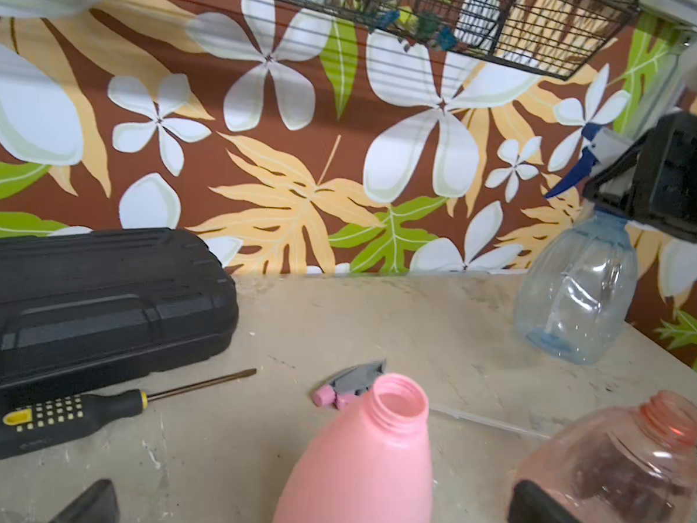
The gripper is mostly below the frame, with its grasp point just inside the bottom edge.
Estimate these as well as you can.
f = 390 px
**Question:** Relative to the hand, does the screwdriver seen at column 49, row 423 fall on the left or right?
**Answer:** Left, that's it.

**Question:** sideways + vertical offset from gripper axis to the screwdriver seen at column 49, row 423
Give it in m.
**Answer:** Move 0.173 meters left and 0.105 meters down.

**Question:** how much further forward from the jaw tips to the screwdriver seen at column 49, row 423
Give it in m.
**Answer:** Still 0.128 meters.

